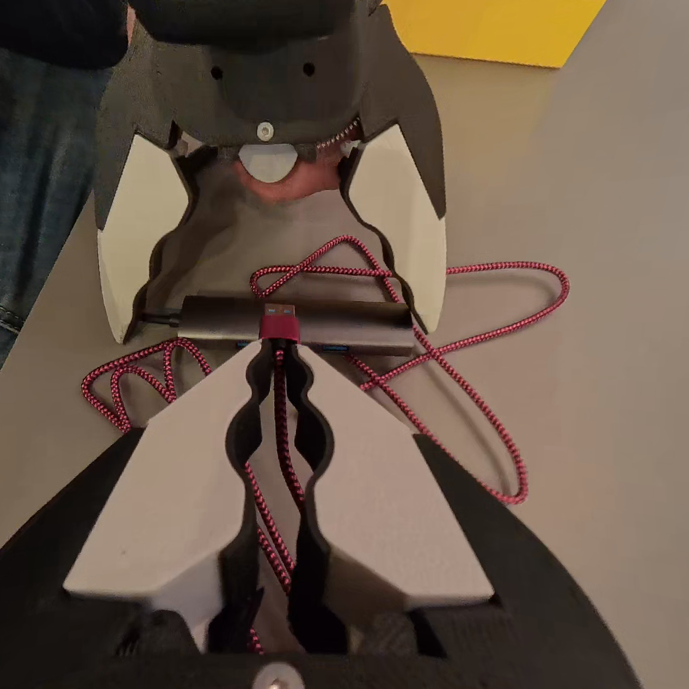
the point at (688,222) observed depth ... 12.8 in
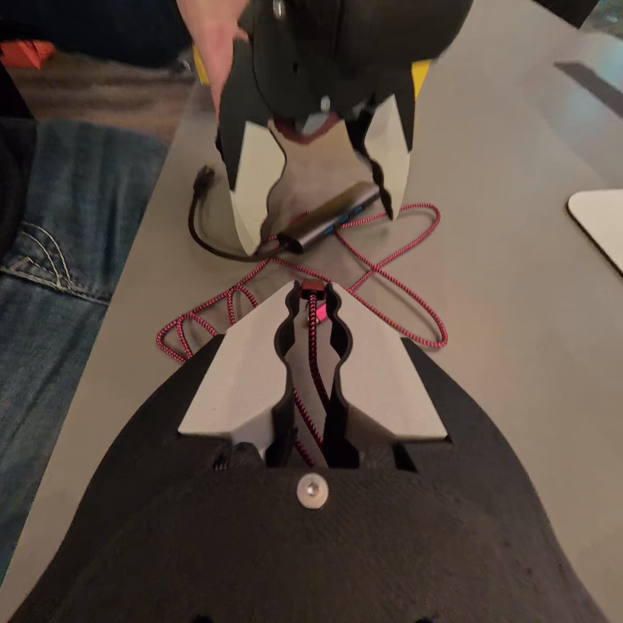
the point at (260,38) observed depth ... 4.8 in
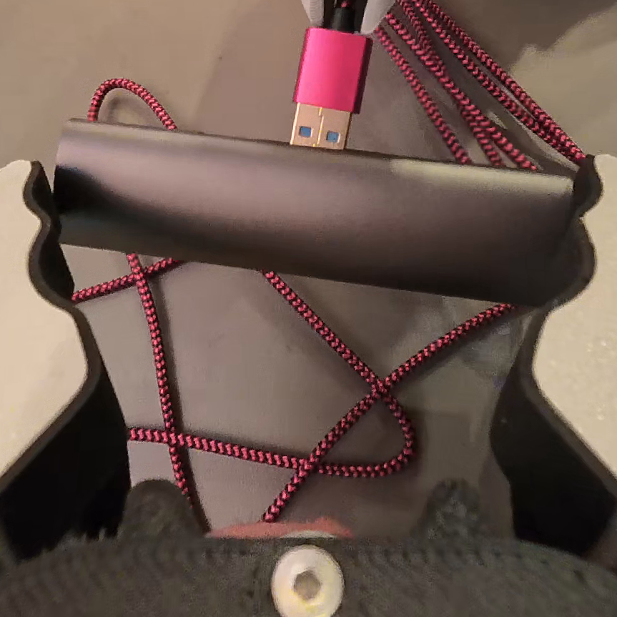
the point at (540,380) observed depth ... 2.9 in
